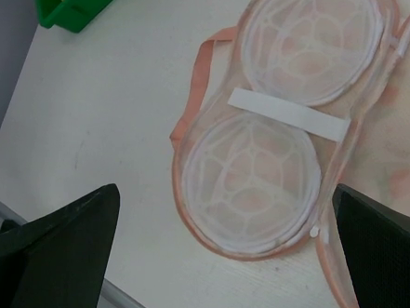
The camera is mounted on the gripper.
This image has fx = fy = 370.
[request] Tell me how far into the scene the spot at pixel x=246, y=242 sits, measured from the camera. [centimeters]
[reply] 36.4cm.
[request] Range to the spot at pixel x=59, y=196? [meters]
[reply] 0.581m.
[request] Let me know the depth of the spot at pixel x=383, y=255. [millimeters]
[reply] 99mm.
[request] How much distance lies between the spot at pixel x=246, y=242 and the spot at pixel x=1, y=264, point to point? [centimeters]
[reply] 30.7cm.
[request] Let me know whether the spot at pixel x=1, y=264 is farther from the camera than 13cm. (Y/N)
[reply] N.
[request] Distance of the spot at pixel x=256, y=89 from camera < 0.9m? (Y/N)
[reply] Y.
